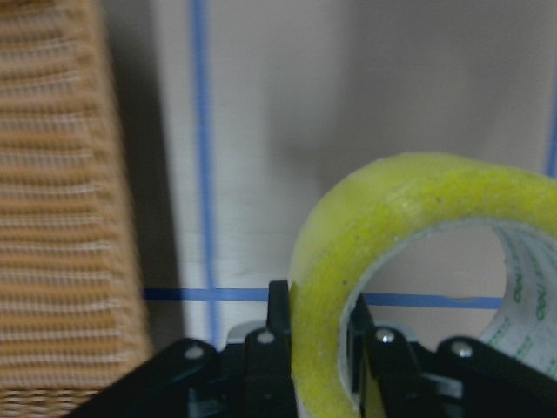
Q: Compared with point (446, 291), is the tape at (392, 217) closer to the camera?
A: yep
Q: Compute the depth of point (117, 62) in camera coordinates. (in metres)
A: About 0.265 metres.
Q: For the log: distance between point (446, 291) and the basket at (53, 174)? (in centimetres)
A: That's roughly 29.2 centimetres.
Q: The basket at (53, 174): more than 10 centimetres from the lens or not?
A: yep
